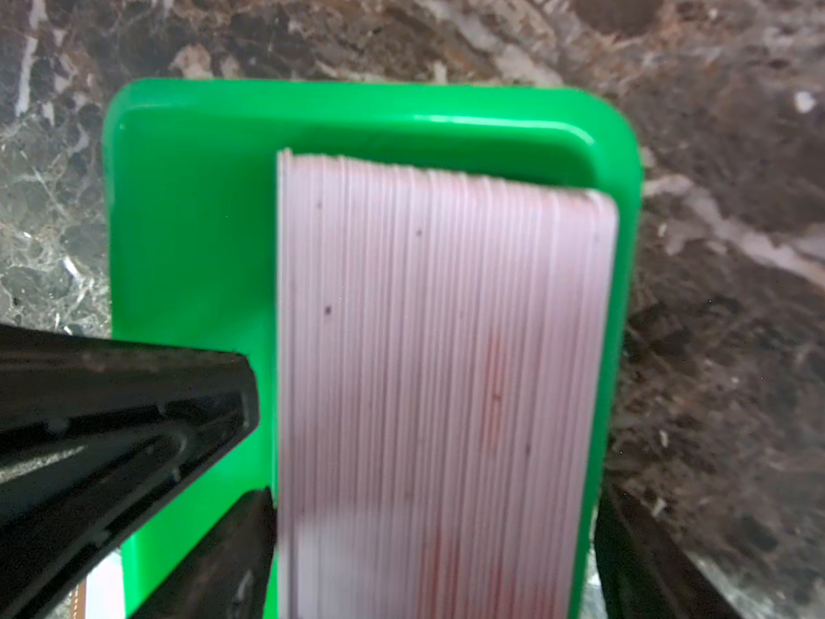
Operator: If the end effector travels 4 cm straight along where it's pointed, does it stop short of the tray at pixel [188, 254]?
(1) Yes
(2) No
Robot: 2
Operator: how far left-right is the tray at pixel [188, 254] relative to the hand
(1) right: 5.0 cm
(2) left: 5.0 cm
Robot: 2
